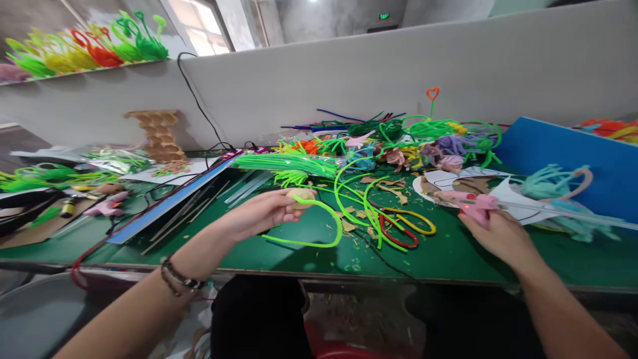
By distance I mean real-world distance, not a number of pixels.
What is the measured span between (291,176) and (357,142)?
24.1 centimetres

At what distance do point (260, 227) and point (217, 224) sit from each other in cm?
5.2

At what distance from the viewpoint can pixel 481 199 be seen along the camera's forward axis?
10.78 inches

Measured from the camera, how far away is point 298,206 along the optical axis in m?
0.202

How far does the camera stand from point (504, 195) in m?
0.344

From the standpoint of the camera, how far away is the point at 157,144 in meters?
0.660

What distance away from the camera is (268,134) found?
65.5cm

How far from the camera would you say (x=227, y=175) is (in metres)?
0.561

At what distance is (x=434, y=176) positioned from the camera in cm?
42.9

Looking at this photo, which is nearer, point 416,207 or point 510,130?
point 416,207

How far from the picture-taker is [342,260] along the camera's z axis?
0.911 ft

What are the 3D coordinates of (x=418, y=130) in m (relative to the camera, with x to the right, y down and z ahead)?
(0.281, -0.171, 0.423)

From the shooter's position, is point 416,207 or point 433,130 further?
point 433,130

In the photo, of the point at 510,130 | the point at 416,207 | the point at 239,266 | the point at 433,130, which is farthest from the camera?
the point at 510,130

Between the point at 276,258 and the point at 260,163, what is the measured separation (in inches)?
12.97

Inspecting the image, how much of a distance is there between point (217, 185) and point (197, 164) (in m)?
0.255

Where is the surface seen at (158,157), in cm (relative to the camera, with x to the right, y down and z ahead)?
(-67.7, -12.2, 68.6)

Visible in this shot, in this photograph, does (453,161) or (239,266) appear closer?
(239,266)

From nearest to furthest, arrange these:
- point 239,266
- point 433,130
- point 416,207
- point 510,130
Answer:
1. point 239,266
2. point 416,207
3. point 433,130
4. point 510,130

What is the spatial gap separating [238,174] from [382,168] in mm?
493

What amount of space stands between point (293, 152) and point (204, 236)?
1.403 feet

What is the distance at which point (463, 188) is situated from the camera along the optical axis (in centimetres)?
38.8

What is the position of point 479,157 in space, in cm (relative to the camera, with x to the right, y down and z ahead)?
(54.0, -9.2, 51.4)
